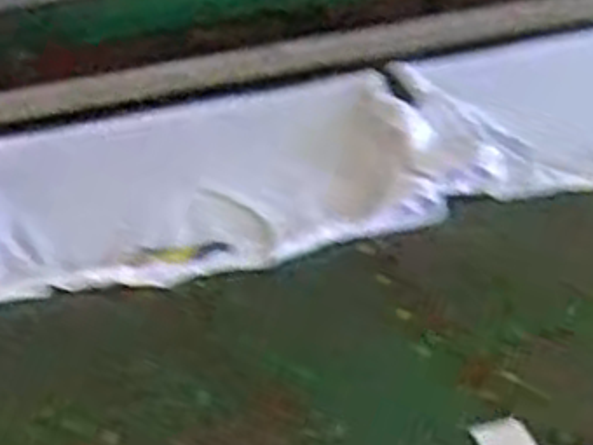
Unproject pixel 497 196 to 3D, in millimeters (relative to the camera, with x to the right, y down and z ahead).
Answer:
(201, -26, 1209)

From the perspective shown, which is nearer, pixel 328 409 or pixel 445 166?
pixel 328 409

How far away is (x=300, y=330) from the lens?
1.029m

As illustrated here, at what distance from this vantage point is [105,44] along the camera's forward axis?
194.2 cm

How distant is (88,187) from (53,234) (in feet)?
0.249

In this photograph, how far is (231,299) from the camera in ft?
3.577

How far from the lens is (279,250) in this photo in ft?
3.746

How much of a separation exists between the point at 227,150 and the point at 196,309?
25.8cm

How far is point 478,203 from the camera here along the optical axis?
1.199 m

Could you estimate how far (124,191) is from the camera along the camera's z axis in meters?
1.236

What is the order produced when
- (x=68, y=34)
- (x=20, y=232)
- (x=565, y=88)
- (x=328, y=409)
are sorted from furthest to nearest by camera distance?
(x=68, y=34) → (x=565, y=88) → (x=20, y=232) → (x=328, y=409)

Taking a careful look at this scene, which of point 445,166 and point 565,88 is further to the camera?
point 565,88

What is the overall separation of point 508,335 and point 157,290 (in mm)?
329

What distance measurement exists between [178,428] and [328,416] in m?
0.120

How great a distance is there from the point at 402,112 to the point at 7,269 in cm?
45.7

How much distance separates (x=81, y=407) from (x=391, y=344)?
0.261 metres

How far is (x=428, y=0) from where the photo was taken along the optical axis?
6.680ft

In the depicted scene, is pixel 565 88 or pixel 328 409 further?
pixel 565 88

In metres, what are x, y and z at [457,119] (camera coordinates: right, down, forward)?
(0.174, -0.111, 1.314)

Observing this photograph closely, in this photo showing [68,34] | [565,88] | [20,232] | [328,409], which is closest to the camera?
[328,409]

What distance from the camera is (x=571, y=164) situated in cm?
123.8

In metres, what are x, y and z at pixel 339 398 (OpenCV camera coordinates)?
(0.034, 0.140, 0.953)

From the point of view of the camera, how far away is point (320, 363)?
99.6cm
